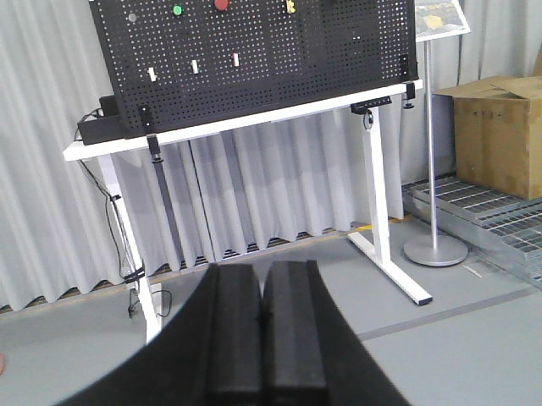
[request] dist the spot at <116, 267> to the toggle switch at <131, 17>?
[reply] Somewhere around 1.31 m.
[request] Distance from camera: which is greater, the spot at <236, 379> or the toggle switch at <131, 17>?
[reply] The toggle switch at <131, 17>.
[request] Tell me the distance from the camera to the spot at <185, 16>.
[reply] Somewhere near 1.21 m.
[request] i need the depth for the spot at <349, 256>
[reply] Its depth is about 2.04 m.
